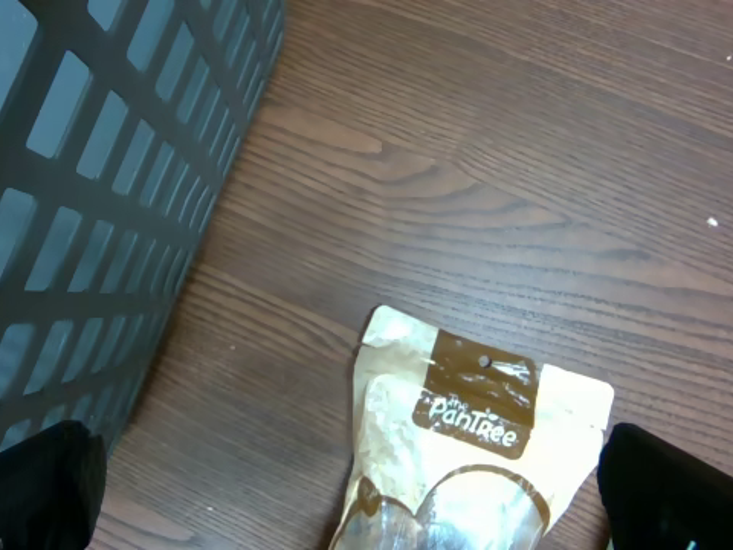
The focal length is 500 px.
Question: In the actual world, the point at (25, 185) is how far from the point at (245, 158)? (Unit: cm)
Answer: 21.2

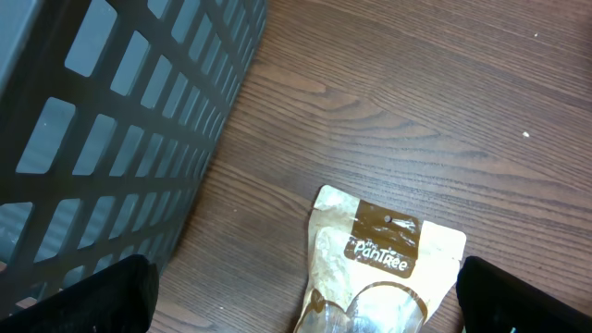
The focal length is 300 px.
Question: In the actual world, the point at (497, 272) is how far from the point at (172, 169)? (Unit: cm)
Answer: 20.4

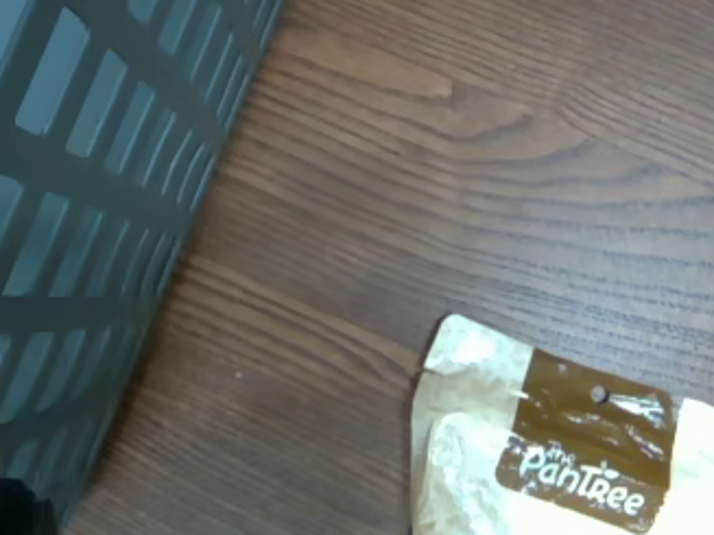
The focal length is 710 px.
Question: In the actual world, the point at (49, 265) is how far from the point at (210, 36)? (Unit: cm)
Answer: 10.0

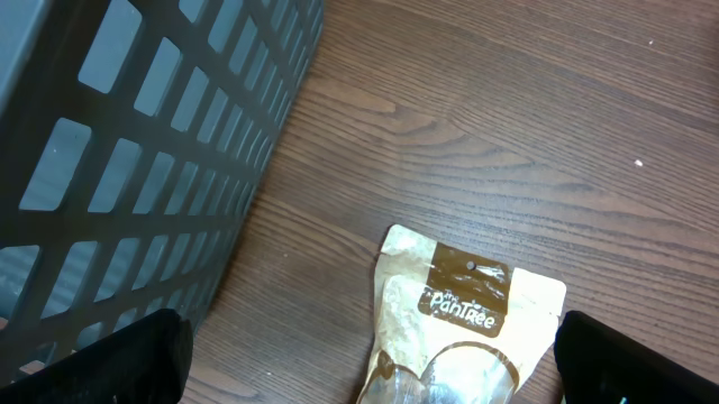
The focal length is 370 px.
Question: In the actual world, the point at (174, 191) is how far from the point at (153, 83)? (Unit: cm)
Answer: 5.9

